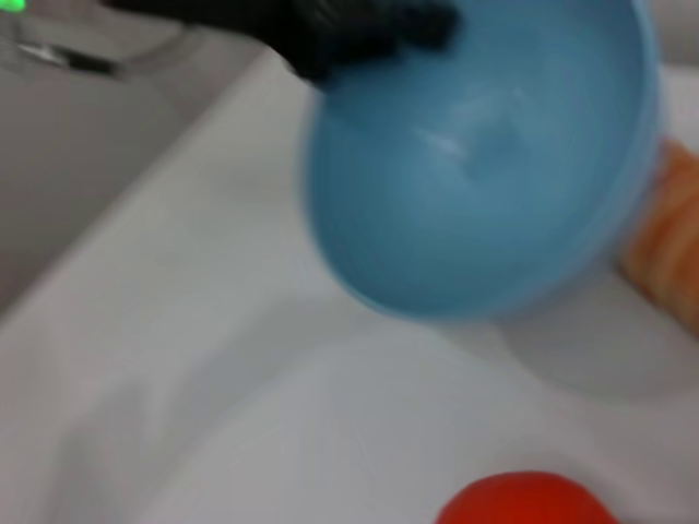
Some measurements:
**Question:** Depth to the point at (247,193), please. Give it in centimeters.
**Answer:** Roughly 54.7 cm from the viewpoint.

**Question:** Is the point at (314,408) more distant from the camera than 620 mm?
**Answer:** No.

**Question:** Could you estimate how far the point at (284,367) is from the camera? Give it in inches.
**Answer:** 15.5 in or so.

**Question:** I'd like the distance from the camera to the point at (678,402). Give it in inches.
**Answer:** Looks like 10.4 in.

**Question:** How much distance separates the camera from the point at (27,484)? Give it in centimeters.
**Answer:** I'd say 45.5 cm.

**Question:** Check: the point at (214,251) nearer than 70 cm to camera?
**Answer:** Yes.

